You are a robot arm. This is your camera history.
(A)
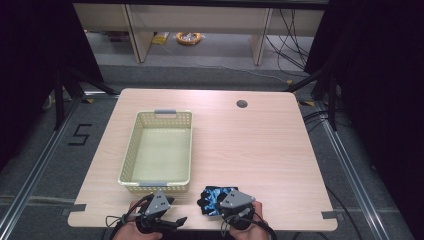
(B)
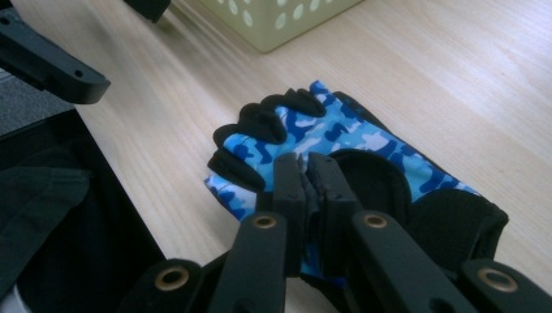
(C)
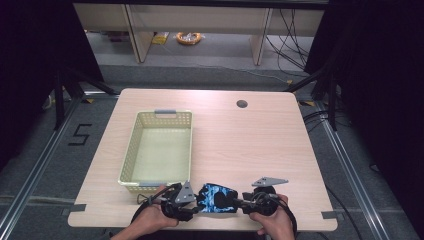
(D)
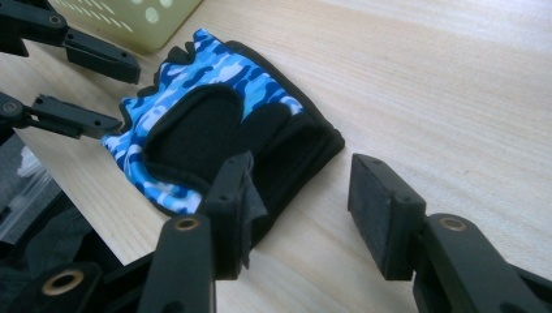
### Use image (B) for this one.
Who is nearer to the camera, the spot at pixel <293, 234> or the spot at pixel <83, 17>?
the spot at pixel <293, 234>

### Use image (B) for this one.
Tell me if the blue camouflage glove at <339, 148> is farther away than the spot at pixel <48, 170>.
no

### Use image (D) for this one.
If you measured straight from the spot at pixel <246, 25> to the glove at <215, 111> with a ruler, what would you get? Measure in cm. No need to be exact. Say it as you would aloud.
eight centimetres

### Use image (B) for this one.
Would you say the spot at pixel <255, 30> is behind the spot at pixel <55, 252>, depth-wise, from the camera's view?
no

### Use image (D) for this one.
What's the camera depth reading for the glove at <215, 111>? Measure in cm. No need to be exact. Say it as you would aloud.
fourteen centimetres

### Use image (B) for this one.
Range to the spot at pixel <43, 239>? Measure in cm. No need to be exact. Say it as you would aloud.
twenty-one centimetres

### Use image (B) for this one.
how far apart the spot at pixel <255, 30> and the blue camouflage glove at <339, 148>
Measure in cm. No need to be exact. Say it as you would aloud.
ten centimetres

